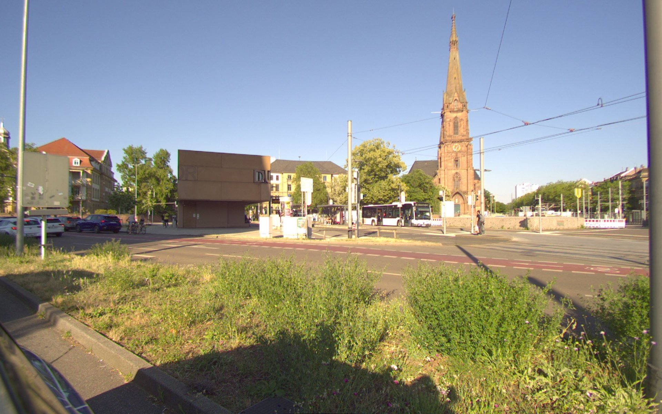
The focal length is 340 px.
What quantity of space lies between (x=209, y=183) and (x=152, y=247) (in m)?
17.8

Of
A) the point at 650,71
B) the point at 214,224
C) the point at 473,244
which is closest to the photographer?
the point at 650,71

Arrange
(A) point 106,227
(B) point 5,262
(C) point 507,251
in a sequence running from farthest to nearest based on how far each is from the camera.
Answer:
(A) point 106,227
(C) point 507,251
(B) point 5,262

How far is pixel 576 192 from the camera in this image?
38.0 meters

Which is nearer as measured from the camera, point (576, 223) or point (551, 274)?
point (551, 274)

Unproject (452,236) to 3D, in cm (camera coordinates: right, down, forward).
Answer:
(951, 225, 2574)

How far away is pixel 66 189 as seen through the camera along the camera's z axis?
1111 cm

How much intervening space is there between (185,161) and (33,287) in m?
28.8

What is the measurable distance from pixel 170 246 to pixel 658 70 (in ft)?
61.0

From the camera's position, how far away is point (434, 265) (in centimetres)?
1049

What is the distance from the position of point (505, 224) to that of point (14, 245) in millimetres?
40904

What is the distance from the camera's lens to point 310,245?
16462 mm

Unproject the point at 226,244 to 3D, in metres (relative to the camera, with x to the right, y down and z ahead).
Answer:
(-5.26, 1.97, 18.27)

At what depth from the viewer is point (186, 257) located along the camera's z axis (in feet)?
42.2

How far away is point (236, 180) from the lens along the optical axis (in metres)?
35.2

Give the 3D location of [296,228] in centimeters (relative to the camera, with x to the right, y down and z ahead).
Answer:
(-179, 132, 2072)

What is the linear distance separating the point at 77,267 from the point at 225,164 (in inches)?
1047

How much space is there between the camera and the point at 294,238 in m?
20.7

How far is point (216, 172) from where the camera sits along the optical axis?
34.5 meters

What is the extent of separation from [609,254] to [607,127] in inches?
304

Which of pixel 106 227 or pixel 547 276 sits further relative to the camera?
pixel 106 227

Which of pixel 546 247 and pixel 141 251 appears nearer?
pixel 141 251

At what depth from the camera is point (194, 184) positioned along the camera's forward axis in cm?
3365
